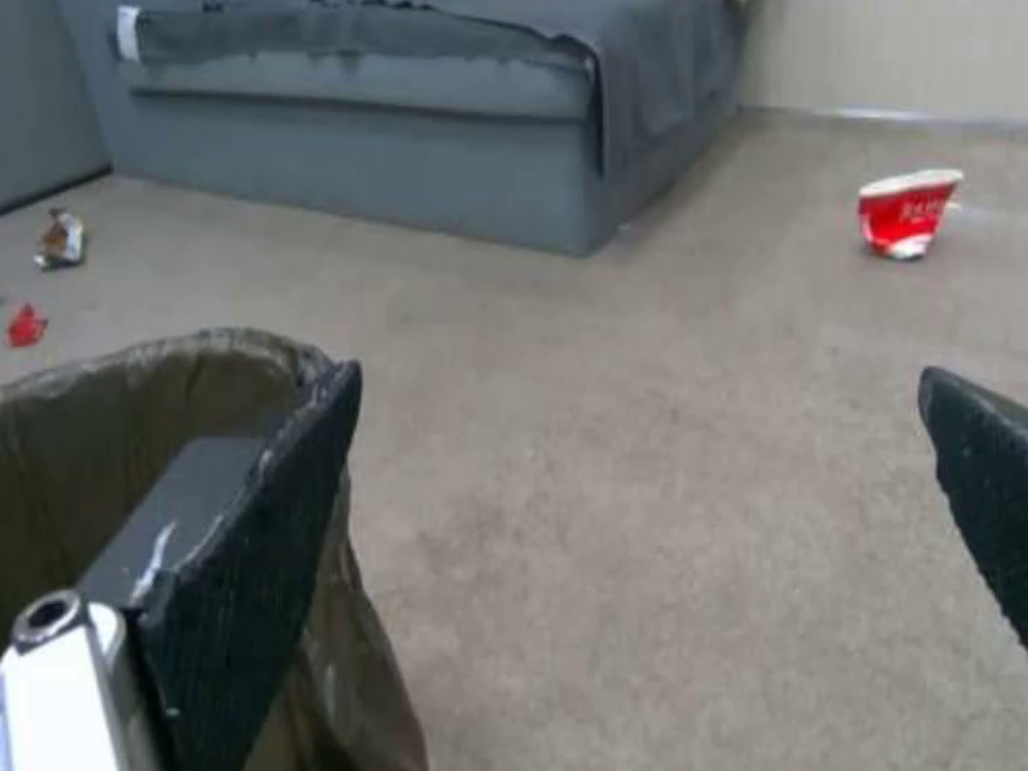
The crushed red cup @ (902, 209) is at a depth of 95.1 centimeters.
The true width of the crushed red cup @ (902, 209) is 11.6 centimeters.
